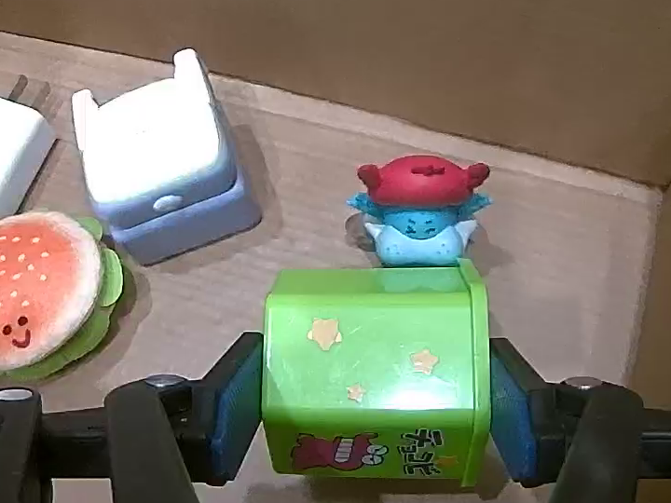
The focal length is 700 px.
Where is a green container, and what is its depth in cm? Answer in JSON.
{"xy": [378, 360], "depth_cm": 13.5}
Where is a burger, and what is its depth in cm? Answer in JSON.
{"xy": [31, 290], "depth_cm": 19.2}
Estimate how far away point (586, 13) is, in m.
0.170
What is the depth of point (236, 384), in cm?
11.7
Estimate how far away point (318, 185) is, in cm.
24.1
